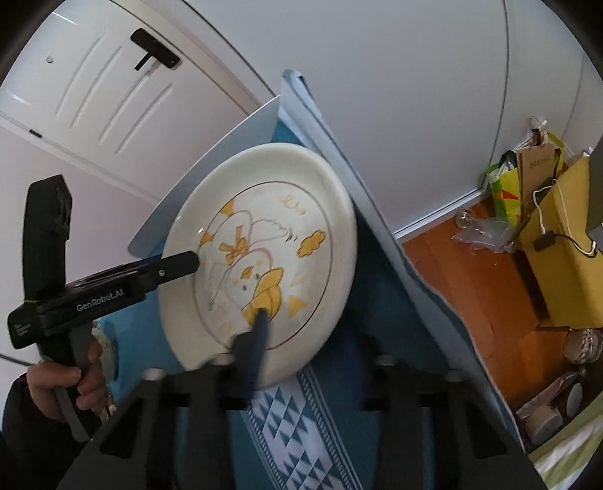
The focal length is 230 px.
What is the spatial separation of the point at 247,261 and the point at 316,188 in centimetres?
6.7

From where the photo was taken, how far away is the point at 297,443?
11.5 centimetres

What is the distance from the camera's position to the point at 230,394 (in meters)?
0.06

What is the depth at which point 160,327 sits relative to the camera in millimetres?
212

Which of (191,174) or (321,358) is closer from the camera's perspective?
(321,358)

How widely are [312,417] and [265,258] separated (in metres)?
0.11

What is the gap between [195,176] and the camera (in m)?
0.20

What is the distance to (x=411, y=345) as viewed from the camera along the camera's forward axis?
0.349ft

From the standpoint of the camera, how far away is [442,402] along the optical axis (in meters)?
0.06

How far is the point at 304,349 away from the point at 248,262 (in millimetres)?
75

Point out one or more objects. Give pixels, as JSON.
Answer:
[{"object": "yellow box", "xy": [558, 241]}]

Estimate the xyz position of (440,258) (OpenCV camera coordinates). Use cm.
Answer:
(51.2, 0.7, 73.7)

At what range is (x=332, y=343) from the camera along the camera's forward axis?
0.420 feet

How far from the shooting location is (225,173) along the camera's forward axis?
16.6cm

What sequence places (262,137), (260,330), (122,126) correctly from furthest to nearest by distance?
(122,126) > (262,137) > (260,330)

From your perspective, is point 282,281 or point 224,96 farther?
point 224,96

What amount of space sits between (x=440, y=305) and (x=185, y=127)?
1256 mm

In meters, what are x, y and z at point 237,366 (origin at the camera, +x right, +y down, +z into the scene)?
(-0.023, 0.041, 0.076)
